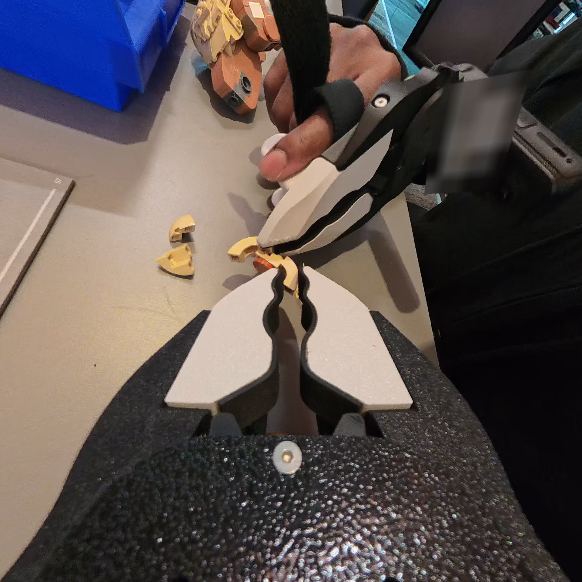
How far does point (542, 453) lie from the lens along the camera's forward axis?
157 mm

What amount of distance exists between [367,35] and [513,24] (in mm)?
703

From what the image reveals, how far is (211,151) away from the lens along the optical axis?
0.683ft

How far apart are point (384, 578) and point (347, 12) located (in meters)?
1.028

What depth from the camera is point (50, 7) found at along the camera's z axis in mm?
129

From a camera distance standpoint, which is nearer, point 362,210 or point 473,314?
point 362,210

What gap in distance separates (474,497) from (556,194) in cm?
15.6

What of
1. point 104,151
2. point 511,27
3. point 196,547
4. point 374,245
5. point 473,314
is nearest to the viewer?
point 196,547

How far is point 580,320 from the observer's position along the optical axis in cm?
14.7

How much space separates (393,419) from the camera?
0.195 feet

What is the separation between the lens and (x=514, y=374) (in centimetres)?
17.4

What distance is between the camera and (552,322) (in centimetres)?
15.8

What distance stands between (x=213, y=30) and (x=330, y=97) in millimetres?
160

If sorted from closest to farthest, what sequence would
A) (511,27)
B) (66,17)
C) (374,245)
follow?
(66,17)
(374,245)
(511,27)

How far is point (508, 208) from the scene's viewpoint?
14.6 centimetres

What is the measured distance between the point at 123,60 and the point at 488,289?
0.989 feet

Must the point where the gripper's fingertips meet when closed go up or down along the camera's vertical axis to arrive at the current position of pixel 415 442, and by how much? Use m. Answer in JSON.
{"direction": "down", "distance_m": 0.045}

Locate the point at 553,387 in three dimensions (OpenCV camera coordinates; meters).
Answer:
(0.166, 0.061, 0.155)

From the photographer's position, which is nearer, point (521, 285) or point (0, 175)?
point (0, 175)

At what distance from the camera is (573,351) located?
148 millimetres

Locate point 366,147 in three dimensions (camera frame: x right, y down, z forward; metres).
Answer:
(0.038, -0.073, 0.123)

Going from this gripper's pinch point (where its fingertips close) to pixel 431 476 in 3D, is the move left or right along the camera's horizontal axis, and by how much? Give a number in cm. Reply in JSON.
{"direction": "right", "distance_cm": 2.7}

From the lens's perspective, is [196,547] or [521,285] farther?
[521,285]

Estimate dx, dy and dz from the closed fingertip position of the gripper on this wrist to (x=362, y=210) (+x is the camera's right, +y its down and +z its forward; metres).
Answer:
(0.053, -0.047, 0.034)

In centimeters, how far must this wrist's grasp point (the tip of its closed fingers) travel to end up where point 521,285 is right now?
17.2

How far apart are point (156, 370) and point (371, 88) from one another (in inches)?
6.86

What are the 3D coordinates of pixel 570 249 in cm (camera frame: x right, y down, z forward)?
(18.2, -2.7, 15.8)
